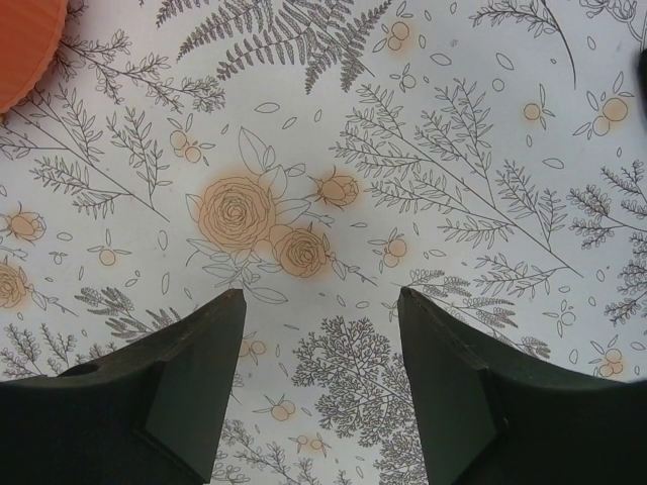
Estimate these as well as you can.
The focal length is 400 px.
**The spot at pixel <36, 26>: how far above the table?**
roughly 0.03m

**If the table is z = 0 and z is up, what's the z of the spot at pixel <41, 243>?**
roughly 0.00m

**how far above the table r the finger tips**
roughly 0.07m

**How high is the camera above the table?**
roughly 0.21m

